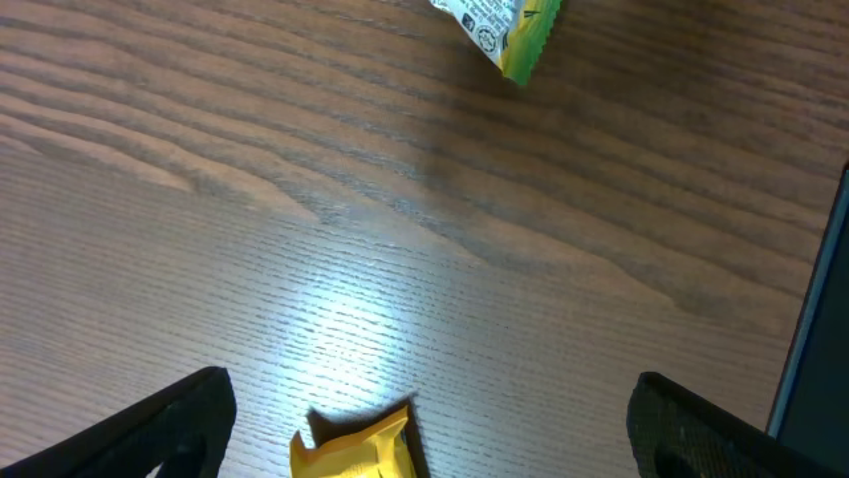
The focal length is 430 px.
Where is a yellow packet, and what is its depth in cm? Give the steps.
Pixel: (366, 453)
Edge pixels: (290, 456), (404, 442)
Apparent span = √((404 − 290)² + (456 − 442)²) = 115 px
Real span ≈ 5.2 cm
Depth = focal length × real span ÷ apparent span = 430 × 5.2 ÷ 115 = 19.4 cm
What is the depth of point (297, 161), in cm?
18.9
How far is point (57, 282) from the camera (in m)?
0.210
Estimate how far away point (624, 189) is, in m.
0.179
